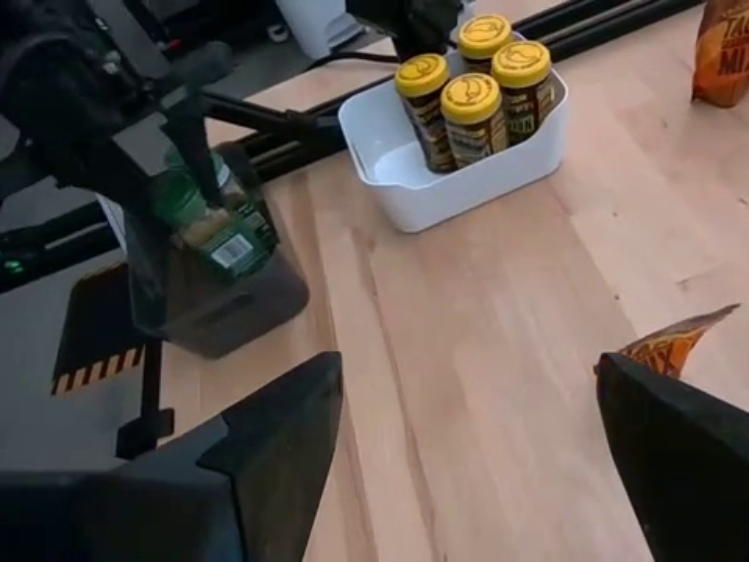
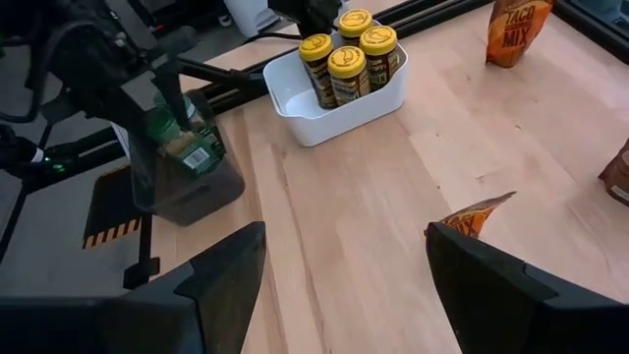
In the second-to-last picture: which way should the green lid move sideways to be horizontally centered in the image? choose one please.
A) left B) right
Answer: B) right
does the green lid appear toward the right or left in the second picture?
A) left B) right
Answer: A) left
